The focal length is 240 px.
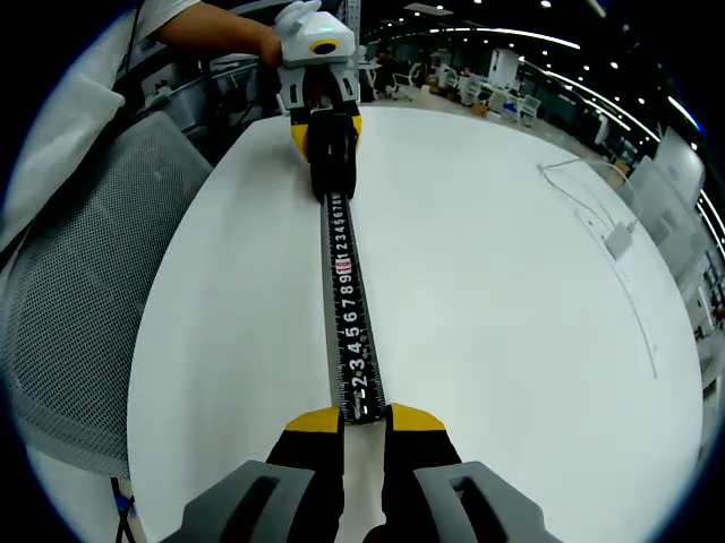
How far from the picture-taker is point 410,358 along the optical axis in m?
0.146

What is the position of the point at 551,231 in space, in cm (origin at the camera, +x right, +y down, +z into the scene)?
(23.2, -7.0, 22.8)

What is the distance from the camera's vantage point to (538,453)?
0.105 meters

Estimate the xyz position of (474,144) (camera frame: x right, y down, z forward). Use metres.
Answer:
(0.197, -0.261, 0.347)

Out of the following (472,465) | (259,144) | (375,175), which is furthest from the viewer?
(259,144)

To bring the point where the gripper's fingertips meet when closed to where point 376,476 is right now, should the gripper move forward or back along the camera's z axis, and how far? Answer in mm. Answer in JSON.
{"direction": "back", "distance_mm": 21}

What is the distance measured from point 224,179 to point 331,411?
0.308 meters

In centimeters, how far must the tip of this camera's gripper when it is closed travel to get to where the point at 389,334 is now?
4.4

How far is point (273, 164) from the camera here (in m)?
0.271

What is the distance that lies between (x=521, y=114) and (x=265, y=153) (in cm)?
487.0

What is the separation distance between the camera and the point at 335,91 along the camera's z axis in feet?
0.689

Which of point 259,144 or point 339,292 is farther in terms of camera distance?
point 259,144

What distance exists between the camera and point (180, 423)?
4.24 inches

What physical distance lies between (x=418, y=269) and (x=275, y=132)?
39.5 cm

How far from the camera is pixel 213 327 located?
14.9cm

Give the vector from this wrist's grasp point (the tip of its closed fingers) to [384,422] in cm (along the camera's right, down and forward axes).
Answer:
(0.7, 1.4, -0.6)

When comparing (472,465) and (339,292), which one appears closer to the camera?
(472,465)

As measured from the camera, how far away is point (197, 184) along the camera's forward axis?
0.279 m

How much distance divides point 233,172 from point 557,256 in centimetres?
41.9

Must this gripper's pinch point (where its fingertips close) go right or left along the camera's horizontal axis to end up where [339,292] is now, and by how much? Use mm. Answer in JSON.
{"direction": "left", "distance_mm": 21}

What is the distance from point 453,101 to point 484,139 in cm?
441.9

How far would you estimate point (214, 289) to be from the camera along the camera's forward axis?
166 mm

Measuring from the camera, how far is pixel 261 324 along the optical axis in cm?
15.4

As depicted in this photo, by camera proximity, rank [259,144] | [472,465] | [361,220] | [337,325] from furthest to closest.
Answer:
[259,144], [361,220], [337,325], [472,465]

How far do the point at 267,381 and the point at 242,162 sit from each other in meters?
0.309

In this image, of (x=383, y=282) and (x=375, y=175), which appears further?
(x=375, y=175)

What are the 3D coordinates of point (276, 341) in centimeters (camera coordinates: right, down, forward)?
(-5.8, 3.5, 14.8)
